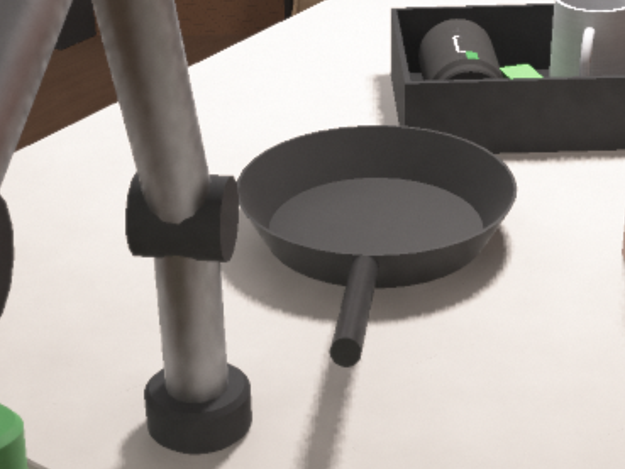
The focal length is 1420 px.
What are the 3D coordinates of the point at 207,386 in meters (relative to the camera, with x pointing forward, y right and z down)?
(0.958, -0.071, 0.103)

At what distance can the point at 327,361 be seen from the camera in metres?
1.06

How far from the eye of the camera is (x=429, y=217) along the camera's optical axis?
1246mm

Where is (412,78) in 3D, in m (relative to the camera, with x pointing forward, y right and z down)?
(1.515, 0.106, -0.165)

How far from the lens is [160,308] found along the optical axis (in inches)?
36.97

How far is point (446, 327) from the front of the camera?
1100mm

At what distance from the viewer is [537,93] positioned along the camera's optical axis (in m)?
1.33

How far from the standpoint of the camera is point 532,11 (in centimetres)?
149.7

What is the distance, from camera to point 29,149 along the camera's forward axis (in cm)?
139.3

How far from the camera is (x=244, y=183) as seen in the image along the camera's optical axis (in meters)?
1.23

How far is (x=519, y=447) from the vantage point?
967 mm
